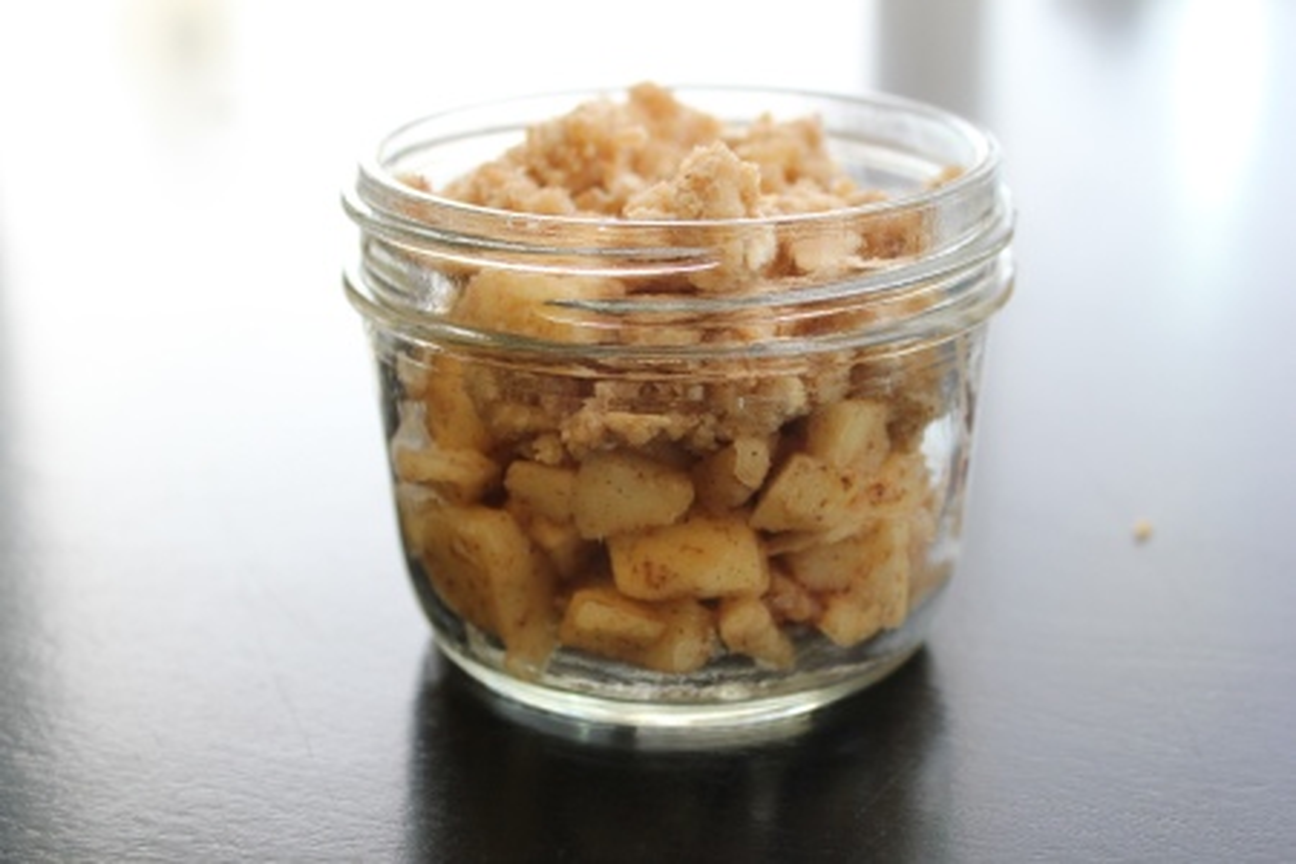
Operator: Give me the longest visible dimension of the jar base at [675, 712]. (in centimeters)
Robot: 6.2 centimeters
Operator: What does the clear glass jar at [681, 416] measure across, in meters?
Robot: 0.085 meters
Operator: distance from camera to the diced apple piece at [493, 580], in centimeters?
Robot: 46.4 centimeters
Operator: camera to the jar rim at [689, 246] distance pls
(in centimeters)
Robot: 44.5 centimeters
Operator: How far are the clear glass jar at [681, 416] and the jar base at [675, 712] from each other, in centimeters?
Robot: 4.5 centimeters
